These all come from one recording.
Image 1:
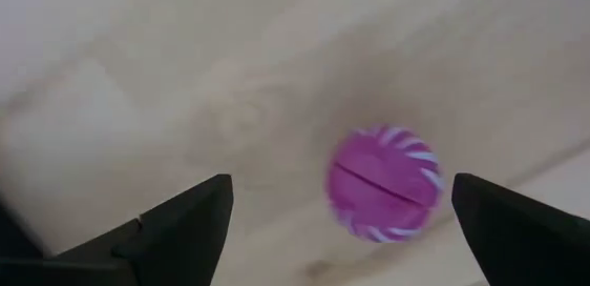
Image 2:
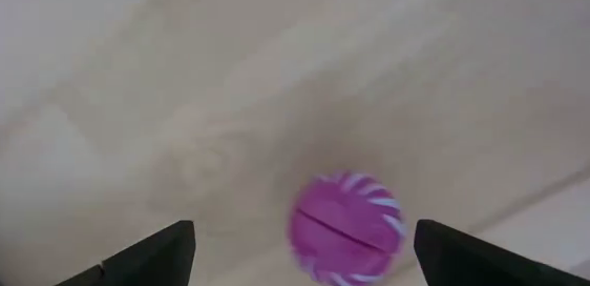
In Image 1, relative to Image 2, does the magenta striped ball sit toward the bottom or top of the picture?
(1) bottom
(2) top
(2)
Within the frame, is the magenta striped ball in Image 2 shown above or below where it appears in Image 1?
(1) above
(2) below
(2)
